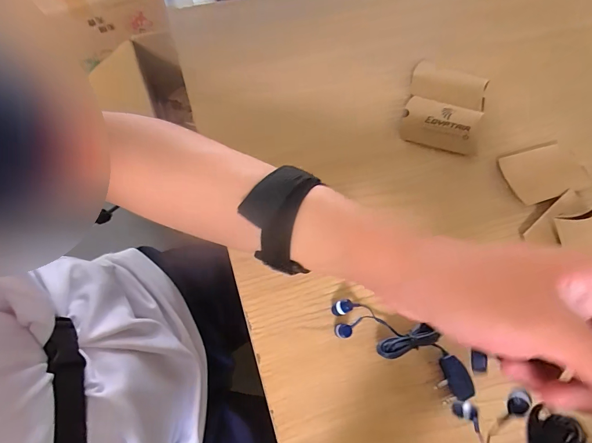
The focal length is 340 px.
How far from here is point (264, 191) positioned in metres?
0.204

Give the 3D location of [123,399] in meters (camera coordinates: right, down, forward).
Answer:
(-0.176, 0.181, 0.346)

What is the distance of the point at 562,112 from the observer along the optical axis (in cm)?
41.0

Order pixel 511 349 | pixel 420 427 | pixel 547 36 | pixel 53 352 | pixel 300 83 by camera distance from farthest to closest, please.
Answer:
pixel 547 36 > pixel 300 83 > pixel 53 352 > pixel 420 427 > pixel 511 349

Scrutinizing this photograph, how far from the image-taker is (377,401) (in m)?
0.279

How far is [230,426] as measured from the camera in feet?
1.520

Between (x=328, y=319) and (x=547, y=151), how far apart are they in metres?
0.310

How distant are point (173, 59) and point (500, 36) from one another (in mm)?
808

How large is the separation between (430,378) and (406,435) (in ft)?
0.161

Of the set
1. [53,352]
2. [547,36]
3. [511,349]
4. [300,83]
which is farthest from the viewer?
[547,36]

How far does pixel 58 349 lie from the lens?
324mm

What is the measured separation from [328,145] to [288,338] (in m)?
0.215

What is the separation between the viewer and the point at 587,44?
1.432ft

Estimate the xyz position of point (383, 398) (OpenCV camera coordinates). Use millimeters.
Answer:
(72, 146, 280)

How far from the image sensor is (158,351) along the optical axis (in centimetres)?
42.0

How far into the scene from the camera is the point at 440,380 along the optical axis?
28.7cm

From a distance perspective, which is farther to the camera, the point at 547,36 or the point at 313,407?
the point at 547,36

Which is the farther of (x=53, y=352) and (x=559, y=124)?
(x=559, y=124)

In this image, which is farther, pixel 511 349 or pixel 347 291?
pixel 347 291

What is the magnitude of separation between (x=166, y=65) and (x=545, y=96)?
0.914m

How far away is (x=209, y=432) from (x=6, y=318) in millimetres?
287

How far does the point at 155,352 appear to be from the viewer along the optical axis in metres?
0.417

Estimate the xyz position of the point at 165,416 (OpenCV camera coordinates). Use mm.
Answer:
(-155, 231, 403)
